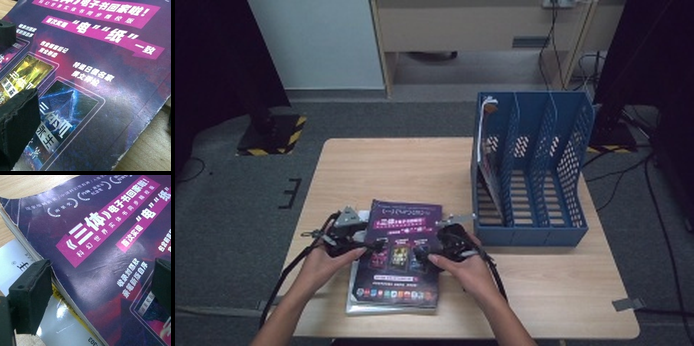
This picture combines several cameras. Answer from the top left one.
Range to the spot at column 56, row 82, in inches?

4.4

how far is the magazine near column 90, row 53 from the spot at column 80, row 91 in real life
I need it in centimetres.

3.0

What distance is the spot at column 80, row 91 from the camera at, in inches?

4.0

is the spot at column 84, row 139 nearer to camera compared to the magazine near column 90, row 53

yes

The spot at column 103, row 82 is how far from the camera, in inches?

3.9

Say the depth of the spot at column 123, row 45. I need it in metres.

0.106

